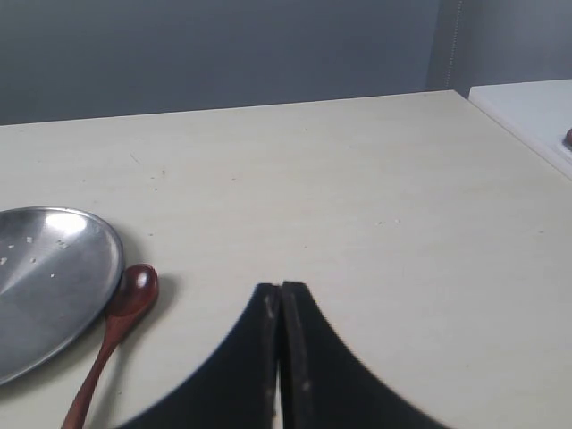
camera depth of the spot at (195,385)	70 mm
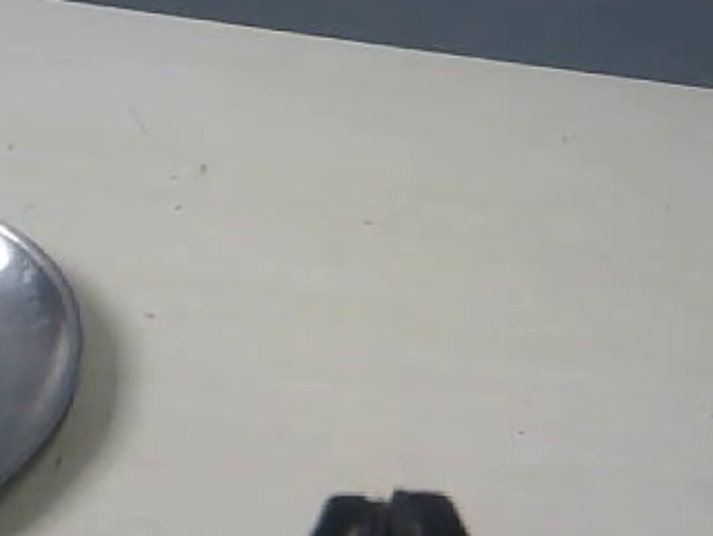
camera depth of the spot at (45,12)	644 mm
